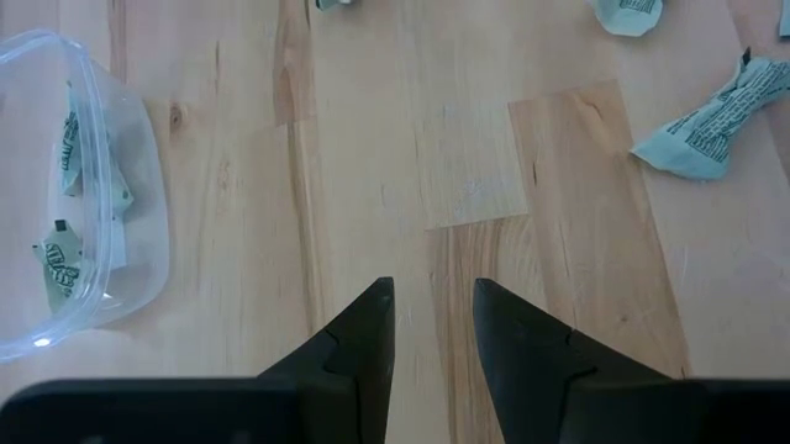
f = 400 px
(1) Please indicate whether the robot's gripper is to the left or right of the wider bin @ (64, 190) in the image.
Solution: right
(2) Looking at this wrist camera image, in which direction, left or right, would the green packet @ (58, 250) have to be shifted to sit in line with the gripper?
Solution: right
(3) Does the gripper overshoot the wider bin @ (64, 190) with its fingertips when it advances 30 cm in its pointing direction? Write 1 for yes and 0 for no.
Solution: 1
